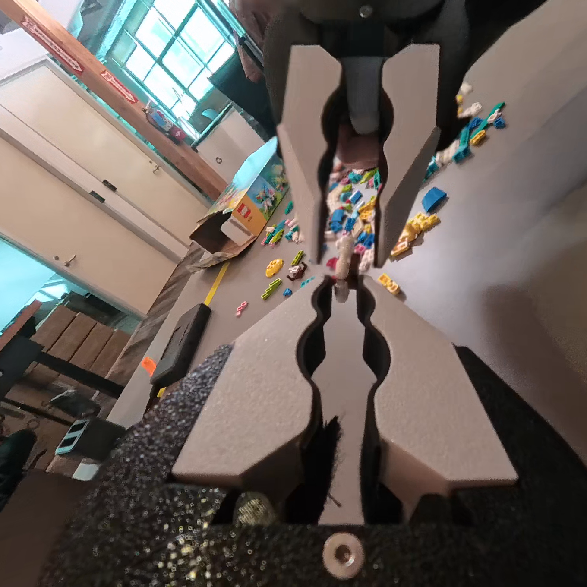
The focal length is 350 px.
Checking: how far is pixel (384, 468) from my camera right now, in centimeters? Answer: 6.8cm
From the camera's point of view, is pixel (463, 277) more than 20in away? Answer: no
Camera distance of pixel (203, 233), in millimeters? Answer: 727mm
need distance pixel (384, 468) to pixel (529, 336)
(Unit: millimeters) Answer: 149mm
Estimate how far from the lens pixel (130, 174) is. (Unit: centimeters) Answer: 489.5cm
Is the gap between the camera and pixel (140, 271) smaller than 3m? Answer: no
